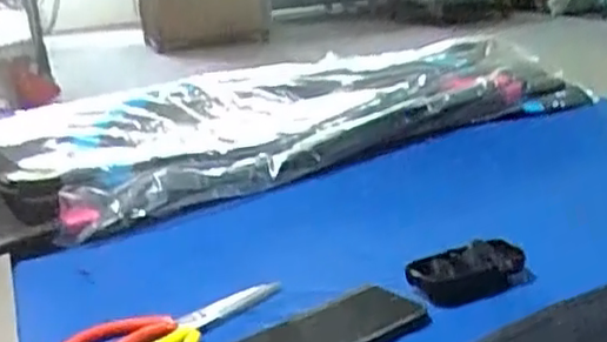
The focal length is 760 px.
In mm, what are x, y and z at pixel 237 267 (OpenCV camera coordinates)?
(-89, 129, 1016)

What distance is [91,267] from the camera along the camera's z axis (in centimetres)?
91.8

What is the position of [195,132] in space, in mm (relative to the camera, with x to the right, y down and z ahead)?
(-173, -62, 1228)

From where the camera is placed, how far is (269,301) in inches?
27.55

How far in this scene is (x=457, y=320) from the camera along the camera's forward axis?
65.9cm

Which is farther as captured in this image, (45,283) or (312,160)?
(312,160)

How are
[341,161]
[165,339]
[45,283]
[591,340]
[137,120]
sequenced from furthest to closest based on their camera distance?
[137,120], [341,161], [45,283], [165,339], [591,340]

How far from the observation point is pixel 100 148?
3.550 feet

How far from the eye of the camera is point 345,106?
1.32m

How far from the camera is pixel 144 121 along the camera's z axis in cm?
126.6

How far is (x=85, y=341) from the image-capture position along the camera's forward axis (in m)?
0.64

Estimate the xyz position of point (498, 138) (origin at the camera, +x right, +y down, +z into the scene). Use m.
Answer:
(0.324, -0.055, 1.252)

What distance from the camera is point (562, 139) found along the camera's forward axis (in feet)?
4.21

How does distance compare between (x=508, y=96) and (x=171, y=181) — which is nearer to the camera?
(x=171, y=181)

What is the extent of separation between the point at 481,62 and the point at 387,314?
3.051ft

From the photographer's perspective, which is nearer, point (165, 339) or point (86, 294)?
point (165, 339)

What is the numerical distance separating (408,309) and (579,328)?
0.14 meters

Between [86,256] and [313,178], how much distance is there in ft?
1.05

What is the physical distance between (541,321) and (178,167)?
56.5cm

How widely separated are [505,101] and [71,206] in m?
0.74

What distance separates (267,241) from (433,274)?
0.35m

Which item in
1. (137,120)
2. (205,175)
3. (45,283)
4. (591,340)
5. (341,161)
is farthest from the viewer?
(137,120)

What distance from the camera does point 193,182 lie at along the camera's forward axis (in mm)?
955
